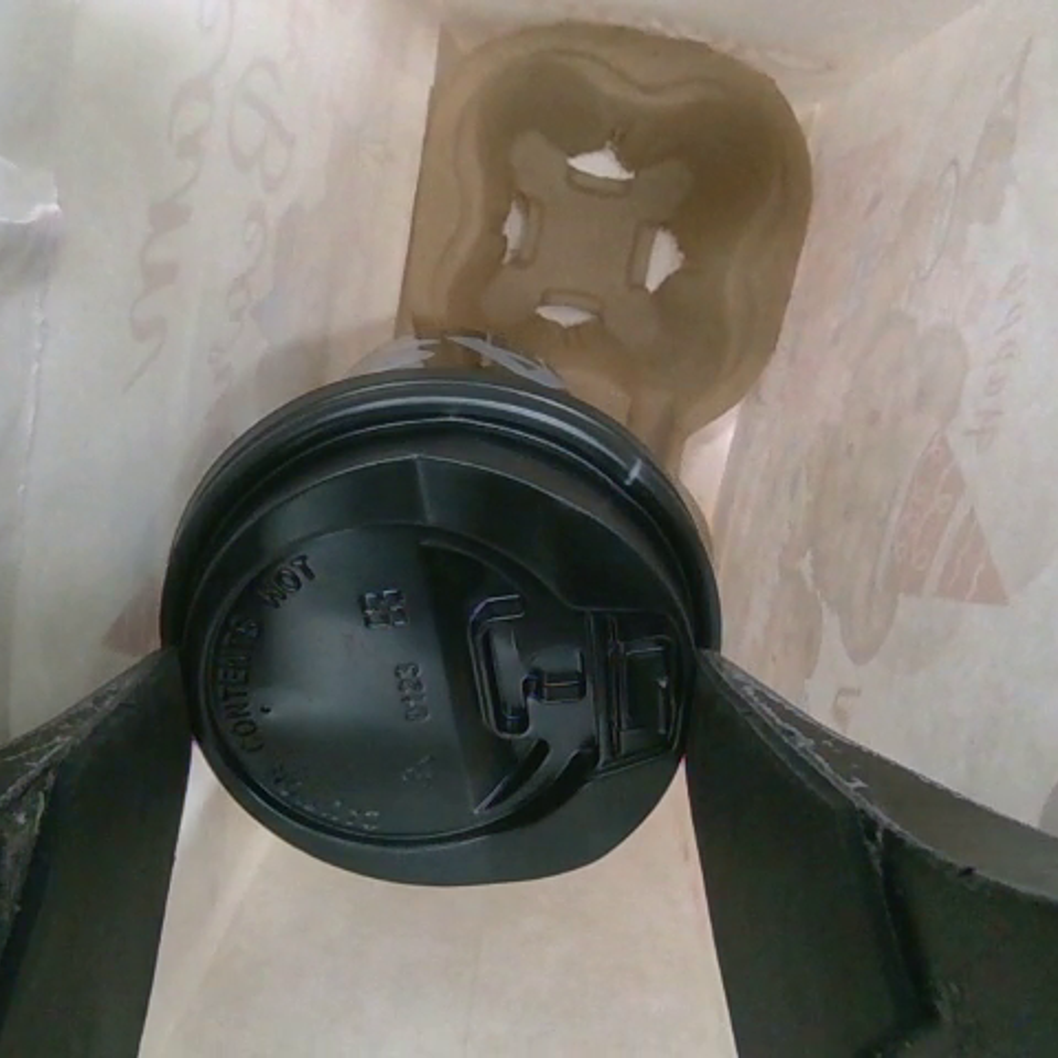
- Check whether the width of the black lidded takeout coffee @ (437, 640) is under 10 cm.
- Yes
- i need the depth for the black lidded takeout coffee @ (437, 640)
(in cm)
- About 14.0 cm
